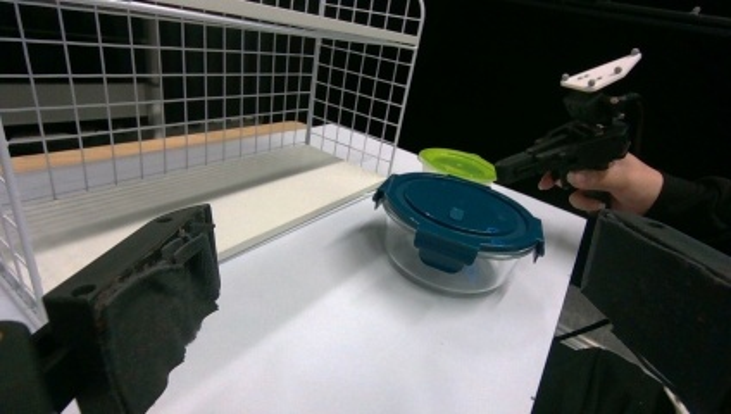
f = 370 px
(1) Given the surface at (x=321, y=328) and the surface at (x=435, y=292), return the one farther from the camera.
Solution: The surface at (x=435, y=292) is the more distant one.
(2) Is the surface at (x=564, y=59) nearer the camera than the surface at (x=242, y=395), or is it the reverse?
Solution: I'd say the surface at (x=242, y=395).
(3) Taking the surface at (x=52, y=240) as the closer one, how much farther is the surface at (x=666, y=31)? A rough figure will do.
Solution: It's 65 cm farther away.
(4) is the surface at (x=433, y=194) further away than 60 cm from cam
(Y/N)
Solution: N
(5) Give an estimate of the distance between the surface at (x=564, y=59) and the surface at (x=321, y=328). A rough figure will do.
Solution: I'd say 112 cm.
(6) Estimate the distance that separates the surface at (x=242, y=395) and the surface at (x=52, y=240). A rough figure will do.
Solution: It comes to 20 cm.
